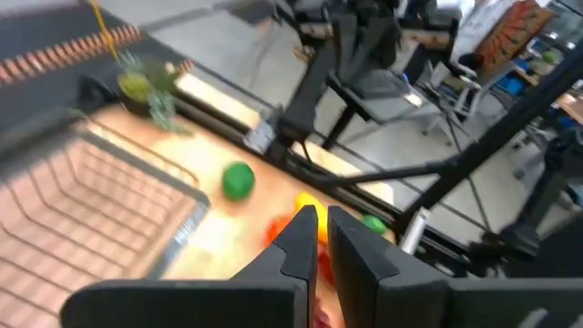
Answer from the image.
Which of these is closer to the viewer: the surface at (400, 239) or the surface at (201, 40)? the surface at (400, 239)
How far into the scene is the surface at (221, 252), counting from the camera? 0.51 metres
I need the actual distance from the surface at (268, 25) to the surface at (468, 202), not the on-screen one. 3.19 metres
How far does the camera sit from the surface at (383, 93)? 1.19 metres
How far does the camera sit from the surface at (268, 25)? 3.89 metres
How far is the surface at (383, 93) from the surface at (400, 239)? 0.67 metres
